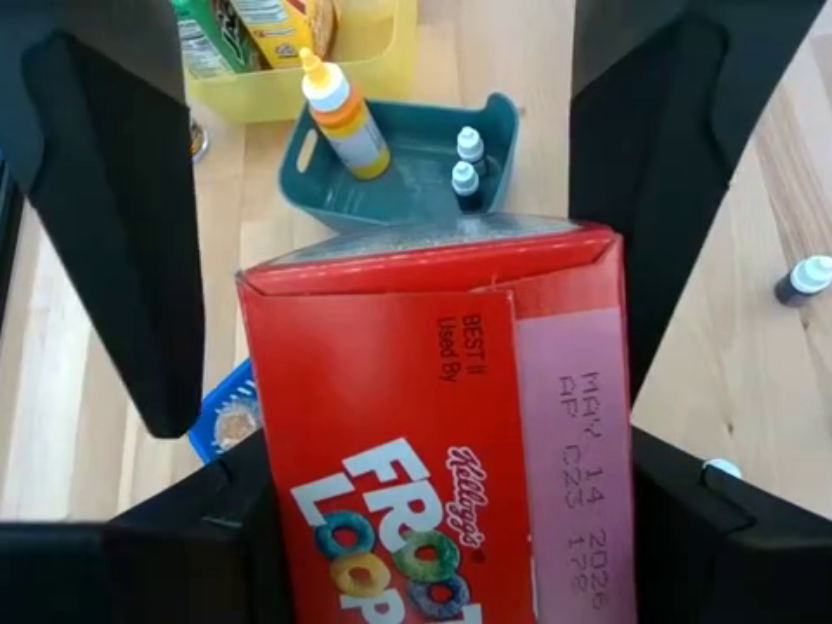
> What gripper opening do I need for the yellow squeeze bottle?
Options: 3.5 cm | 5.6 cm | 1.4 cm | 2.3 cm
3.5 cm
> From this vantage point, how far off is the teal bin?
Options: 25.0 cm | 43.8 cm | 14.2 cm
43.8 cm
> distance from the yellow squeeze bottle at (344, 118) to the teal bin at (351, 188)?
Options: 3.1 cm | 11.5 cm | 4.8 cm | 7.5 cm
7.5 cm
